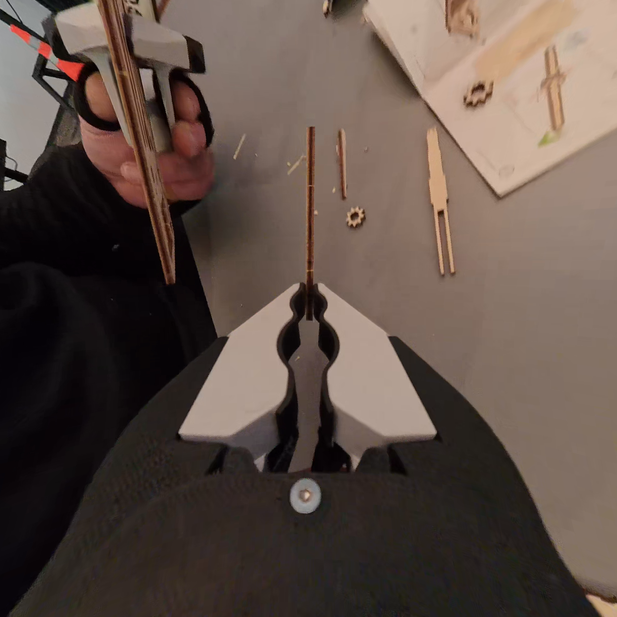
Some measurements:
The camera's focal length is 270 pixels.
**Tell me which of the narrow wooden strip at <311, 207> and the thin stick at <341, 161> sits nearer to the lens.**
The narrow wooden strip.

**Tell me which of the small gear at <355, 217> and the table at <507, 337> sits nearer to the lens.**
The table.

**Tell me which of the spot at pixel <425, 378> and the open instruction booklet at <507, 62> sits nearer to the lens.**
The spot at pixel <425, 378>.

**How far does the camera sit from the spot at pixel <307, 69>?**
23.9 cm.

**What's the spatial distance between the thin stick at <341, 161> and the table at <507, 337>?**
15.9 cm.

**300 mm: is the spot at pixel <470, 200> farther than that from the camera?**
No.

